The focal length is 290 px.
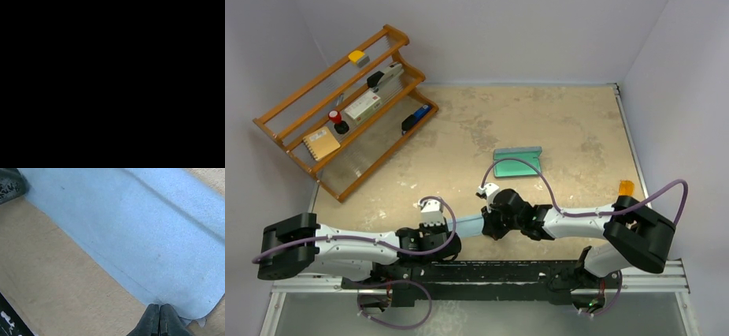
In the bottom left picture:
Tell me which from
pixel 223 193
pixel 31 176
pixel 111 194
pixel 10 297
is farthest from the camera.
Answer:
pixel 10 297

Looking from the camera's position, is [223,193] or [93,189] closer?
[223,193]

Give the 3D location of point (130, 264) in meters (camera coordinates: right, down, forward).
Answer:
(0.010, 0.007, 0.156)

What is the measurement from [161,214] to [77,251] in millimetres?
56

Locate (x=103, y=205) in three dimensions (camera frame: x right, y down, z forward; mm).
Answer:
(-4, -24, 159)

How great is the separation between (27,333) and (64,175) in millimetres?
105

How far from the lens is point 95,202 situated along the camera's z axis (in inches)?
6.36

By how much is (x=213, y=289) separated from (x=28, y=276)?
0.386ft

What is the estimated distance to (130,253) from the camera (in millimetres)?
155

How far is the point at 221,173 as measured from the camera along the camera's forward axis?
0.128 meters

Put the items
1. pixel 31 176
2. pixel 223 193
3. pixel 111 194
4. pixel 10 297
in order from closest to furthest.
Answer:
pixel 223 193 < pixel 111 194 < pixel 31 176 < pixel 10 297

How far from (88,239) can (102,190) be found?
28mm

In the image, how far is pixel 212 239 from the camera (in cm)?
13.1

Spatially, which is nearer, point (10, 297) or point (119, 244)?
point (119, 244)

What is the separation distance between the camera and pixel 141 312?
15.6 centimetres

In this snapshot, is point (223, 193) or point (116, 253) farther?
point (116, 253)

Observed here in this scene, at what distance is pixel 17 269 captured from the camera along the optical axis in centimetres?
19.8

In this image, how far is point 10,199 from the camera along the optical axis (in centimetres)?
17.9

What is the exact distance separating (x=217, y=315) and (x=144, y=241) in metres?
0.052

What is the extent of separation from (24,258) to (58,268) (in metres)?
0.027

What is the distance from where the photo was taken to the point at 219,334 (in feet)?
0.444

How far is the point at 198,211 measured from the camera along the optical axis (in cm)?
13.2

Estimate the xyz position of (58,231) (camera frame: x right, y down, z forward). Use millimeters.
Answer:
(-31, -11, 178)
